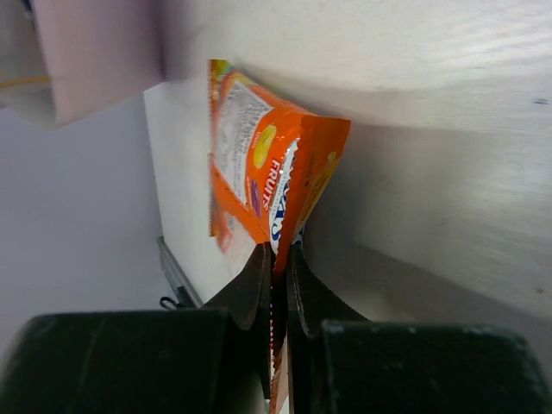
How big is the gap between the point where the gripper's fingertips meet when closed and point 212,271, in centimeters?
25.2

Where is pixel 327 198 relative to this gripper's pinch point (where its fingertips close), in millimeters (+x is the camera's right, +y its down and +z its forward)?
(23, -24, 14)

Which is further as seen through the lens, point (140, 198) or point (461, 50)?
point (140, 198)

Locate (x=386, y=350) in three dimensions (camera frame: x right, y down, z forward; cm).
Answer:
(1.0, 1.3, 3.1)

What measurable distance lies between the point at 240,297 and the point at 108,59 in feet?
1.009

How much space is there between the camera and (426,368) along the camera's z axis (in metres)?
0.030

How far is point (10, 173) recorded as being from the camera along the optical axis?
560mm

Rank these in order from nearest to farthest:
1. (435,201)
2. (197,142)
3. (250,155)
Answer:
1. (435,201)
2. (250,155)
3. (197,142)

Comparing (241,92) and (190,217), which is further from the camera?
(190,217)

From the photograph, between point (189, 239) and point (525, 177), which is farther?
point (189, 239)

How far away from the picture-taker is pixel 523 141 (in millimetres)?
85

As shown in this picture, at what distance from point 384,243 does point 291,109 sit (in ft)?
0.213

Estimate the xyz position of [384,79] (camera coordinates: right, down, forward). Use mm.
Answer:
(36, -47, 120)

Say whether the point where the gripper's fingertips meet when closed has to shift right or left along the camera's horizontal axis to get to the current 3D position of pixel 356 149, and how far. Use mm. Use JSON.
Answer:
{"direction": "right", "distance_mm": 32}

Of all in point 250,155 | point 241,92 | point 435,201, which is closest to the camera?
point 435,201

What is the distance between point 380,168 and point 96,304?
0.716 metres

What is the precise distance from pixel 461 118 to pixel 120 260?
2.322 feet

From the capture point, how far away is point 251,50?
0.680 feet

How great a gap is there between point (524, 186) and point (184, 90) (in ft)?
1.131

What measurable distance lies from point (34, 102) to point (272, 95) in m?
0.211

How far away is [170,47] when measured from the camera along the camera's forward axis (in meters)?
0.381

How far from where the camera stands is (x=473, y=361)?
31mm

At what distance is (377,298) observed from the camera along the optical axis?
144 millimetres

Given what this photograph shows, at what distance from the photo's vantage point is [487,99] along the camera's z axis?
0.090 meters

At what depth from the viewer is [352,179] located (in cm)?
14.5

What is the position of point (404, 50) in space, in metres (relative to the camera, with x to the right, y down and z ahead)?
(0.040, -0.053, 0.110)

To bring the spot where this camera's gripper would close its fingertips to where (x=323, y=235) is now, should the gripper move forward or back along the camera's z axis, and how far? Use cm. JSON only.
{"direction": "forward", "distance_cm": 2.3}
